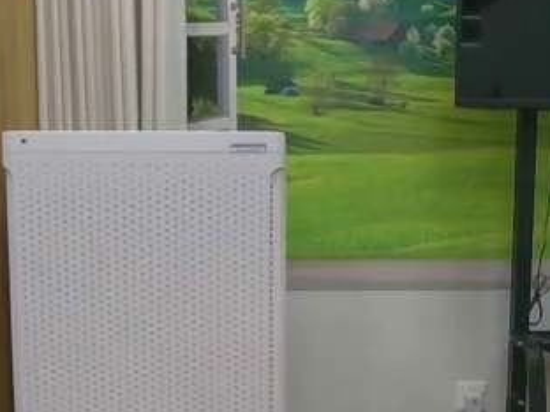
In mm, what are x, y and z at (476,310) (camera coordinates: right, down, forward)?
(553, 288, 1867)

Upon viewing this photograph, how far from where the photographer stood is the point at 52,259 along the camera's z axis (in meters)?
1.384

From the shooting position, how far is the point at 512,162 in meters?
1.866

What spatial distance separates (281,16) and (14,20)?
0.658m

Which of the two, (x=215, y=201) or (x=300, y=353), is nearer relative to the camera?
(x=215, y=201)

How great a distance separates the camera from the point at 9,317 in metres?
1.459

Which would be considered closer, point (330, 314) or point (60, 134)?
point (60, 134)

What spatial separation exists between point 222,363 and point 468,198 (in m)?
0.867

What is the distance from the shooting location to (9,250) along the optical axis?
1390 mm

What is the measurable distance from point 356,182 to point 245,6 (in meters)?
0.544

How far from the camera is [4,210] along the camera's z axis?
4.845 ft

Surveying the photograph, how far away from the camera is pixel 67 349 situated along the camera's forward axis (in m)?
1.380

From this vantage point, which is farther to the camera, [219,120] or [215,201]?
[219,120]

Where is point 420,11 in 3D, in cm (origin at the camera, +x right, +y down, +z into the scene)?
(38.1, -50.3, 188.1)

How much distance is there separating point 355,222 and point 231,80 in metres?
0.500

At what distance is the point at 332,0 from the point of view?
189.2 centimetres

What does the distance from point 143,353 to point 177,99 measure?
2.275ft

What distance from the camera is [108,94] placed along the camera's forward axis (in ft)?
5.768

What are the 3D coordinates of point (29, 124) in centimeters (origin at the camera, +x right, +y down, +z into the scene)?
(-57.7, -18.8, 168.3)

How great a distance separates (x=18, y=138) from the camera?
4.558ft

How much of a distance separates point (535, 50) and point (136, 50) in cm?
94.1
